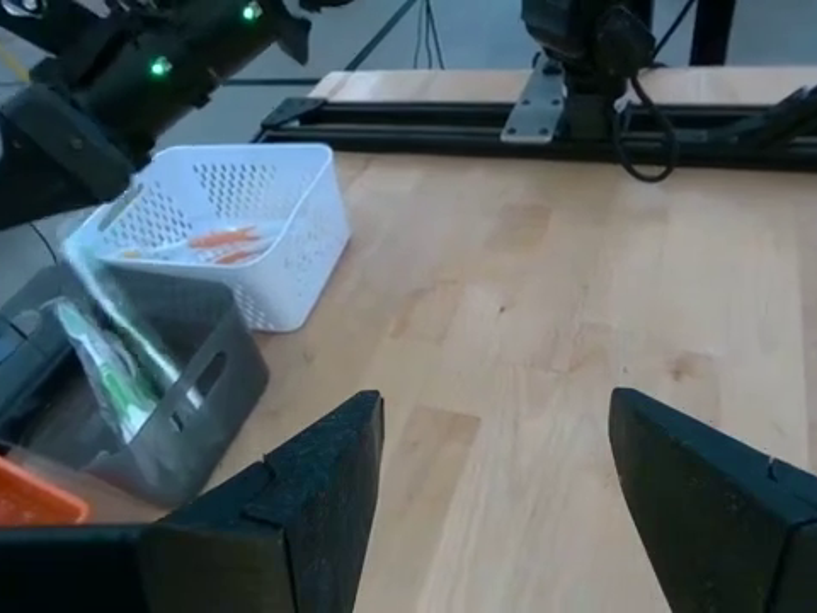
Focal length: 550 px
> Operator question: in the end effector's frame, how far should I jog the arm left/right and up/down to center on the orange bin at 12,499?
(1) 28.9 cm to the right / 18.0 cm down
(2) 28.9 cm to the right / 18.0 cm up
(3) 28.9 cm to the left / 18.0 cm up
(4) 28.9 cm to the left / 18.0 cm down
(4) 28.9 cm to the left / 18.0 cm down
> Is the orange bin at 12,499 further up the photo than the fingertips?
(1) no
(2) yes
(1) no
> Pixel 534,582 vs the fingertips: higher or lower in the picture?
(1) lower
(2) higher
(1) lower
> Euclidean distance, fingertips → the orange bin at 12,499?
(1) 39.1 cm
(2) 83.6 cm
(1) 39.1 cm
